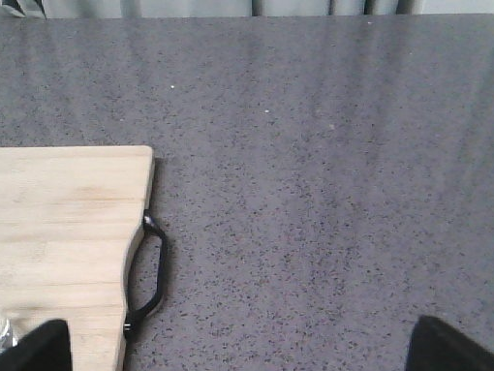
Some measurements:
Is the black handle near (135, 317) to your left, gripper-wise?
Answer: Yes
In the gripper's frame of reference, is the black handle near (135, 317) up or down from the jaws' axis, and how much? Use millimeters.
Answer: Down by 98 mm
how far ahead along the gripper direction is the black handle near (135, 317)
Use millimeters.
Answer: 175 mm
